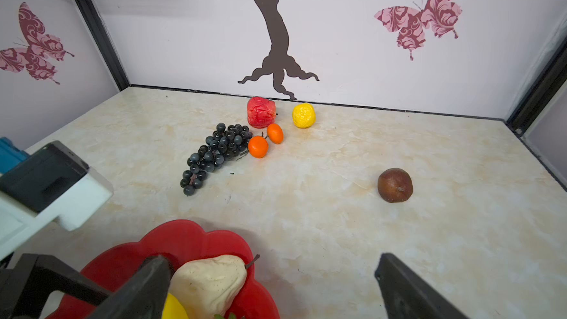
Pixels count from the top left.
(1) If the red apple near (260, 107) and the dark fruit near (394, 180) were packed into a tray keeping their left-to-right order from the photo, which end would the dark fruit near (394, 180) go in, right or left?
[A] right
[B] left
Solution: A
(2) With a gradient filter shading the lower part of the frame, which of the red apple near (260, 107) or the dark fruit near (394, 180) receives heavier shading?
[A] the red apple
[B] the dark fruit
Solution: B
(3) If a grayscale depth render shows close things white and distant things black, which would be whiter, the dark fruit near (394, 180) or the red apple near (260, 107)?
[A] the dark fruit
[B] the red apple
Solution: A
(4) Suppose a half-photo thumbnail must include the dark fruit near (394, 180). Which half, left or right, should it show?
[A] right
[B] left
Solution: A
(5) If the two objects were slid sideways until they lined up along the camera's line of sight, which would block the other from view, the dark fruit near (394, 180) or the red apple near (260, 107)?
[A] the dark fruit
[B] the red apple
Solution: A
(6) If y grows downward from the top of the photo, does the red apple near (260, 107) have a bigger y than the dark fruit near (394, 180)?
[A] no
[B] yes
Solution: A
